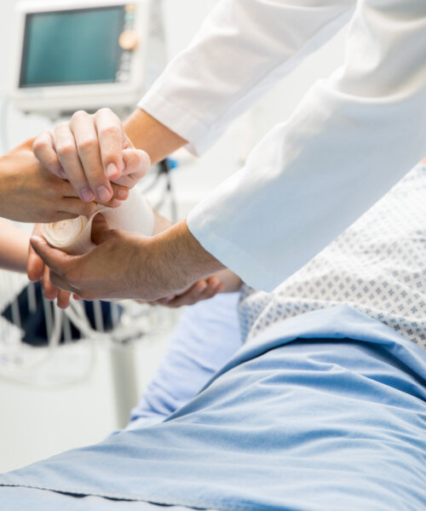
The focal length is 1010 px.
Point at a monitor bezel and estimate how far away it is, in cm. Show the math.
Position in the image: (25, 46)
Opposite edges: (18, 83), (126, 2)
Apparent size = sqrt((126 - 18)^2 + (83 - 2)^2) = 135 px
Physical size ≈ 27.6 cm
Depth = focal length * physical size / apparent size = 1010 * 27.6 / 135 = 206.5 cm
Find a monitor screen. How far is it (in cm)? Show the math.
Position in the image: (71, 47)
Opposite edges: (21, 61), (121, 31)
Apparent size = sqrt((121 - 21)^2 + (61 - 31)^2) = 104 px
Physical size ≈ 21.0 cm
Depth = focal length * physical size / apparent size = 1010 * 21.0 / 104 = 203.9 cm
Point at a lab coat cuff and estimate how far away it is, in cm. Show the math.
Position in the image: (231, 253)
Opposite edges: (187, 215), (273, 289)
Apparent size = sqrt((273 - 187)^2 + (289 - 215)^2) = 113 px
Physical size ≈ 14.8 cm
Depth = focal length * physical size / apparent size = 1010 * 14.8 / 113 = 132.3 cm
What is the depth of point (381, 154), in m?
1.257
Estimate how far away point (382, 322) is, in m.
1.458
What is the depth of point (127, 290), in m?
1.376
